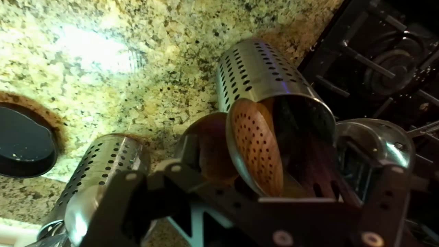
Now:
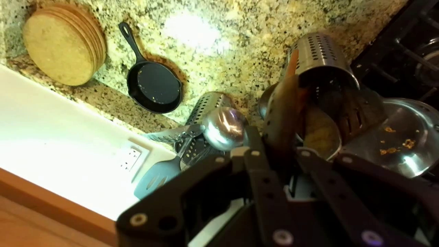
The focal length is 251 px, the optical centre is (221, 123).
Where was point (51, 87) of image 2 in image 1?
out of view
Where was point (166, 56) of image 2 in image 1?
[17, 91]
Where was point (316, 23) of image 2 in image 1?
[238, 26]
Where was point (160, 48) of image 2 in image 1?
[3, 80]
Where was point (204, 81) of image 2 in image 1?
[91, 121]
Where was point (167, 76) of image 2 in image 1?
[26, 122]
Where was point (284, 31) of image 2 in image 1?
[196, 41]
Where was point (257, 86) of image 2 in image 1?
[172, 120]
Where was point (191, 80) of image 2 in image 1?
[71, 122]
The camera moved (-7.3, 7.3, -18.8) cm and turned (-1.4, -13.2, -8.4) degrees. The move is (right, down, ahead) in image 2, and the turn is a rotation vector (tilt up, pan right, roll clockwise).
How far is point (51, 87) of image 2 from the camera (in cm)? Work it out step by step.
In image 1: out of view, so can't triangulate
Estimated depth ≈ 69.2 cm
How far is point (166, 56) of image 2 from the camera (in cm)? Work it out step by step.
In image 1: (17, 91)
Lens distortion: small
Without the rotation = (17, 91) rotated by (1.4, 13.2, 8.4) degrees = (104, 68)
Parallax in x = 104 − 166 = -62 px
Pixels from centre = 104 − 221 = -117 px
Depth = (focal length × move right − pixels from centre × move ahead) ÷ parallax = (251 × (-7.3) − (-117) × (-18.8)) ÷ (-62) = (-1832.3 − 2199.6) ÷ (-62) = -4031.9 ÷ (-62) = 65.0 cm
